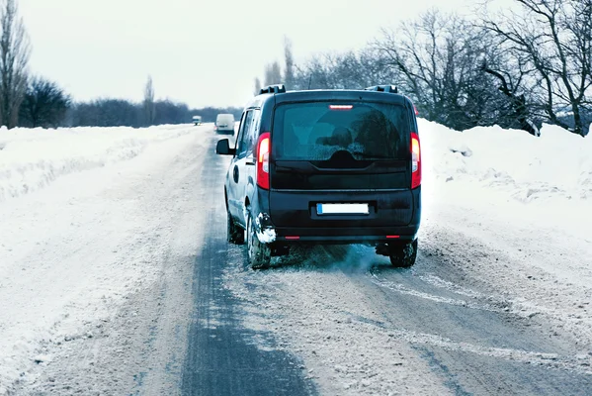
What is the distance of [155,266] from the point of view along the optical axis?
6.89m

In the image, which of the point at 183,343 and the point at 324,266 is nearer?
the point at 183,343

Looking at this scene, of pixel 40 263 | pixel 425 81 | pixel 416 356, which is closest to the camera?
pixel 416 356

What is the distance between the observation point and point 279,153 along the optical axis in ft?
20.8

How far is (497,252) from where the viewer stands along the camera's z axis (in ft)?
24.5

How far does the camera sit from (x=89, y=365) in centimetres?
395

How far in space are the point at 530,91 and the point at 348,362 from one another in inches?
688

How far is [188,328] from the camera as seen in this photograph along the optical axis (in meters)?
4.76

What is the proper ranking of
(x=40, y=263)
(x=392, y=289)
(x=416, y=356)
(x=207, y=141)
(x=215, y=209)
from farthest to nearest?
(x=207, y=141) > (x=215, y=209) > (x=40, y=263) > (x=392, y=289) > (x=416, y=356)

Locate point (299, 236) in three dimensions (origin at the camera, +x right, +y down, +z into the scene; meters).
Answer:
(0.04, 0.38, 6.34)

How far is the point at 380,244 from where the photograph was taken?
21.7ft

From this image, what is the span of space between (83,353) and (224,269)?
8.93 feet

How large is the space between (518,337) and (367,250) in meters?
3.40

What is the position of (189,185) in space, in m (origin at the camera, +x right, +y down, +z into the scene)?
(-2.59, -0.30, 15.27)

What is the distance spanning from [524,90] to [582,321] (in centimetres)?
1647

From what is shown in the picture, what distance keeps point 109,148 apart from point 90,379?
80.4ft

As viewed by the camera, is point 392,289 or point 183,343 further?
point 392,289

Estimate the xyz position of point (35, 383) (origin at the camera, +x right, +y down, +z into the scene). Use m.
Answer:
(-1.51, 1.07, 3.65)

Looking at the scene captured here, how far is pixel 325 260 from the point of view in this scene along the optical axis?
23.6 ft

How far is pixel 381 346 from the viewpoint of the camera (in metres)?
4.27

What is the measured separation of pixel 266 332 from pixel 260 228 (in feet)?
6.27

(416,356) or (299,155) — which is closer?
(416,356)

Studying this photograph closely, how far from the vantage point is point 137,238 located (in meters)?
8.51
